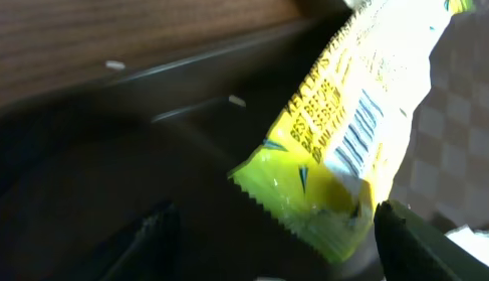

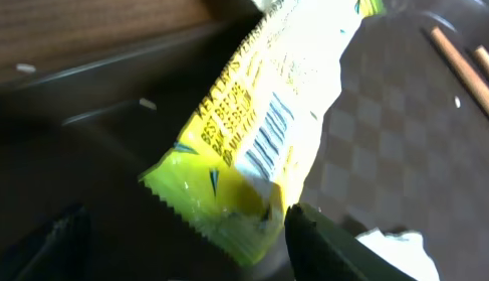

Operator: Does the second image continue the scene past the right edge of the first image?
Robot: yes
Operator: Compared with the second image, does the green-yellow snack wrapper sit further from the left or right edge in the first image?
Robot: left
